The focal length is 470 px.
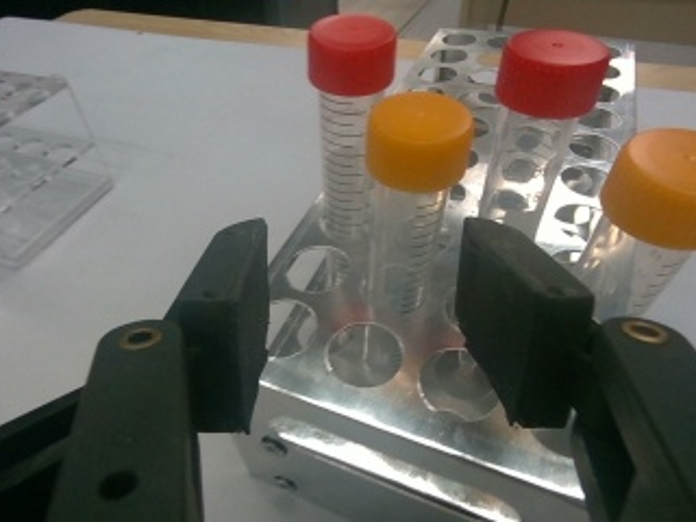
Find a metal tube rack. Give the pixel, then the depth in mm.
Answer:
(381, 433), 107 mm

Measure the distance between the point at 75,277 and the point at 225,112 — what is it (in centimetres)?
17.9

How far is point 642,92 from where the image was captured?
36.7cm

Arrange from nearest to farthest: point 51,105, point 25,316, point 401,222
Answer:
point 401,222, point 25,316, point 51,105

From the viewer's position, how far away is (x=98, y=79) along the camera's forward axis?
0.416 metres

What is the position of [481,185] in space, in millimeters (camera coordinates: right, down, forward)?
(47, -26, 167)

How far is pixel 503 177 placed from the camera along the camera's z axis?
116 millimetres

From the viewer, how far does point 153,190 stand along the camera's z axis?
11.57 inches

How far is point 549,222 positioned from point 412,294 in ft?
0.191

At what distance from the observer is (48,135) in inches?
11.14

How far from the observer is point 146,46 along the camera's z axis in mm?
463

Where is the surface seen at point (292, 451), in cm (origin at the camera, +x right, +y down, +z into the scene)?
(-1.6, 5.5, 13.7)

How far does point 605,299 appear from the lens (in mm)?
91

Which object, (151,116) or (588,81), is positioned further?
(151,116)

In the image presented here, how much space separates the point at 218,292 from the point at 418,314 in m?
0.065

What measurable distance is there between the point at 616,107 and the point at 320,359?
0.170m

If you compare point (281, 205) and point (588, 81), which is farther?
point (281, 205)

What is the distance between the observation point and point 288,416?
0.123 meters
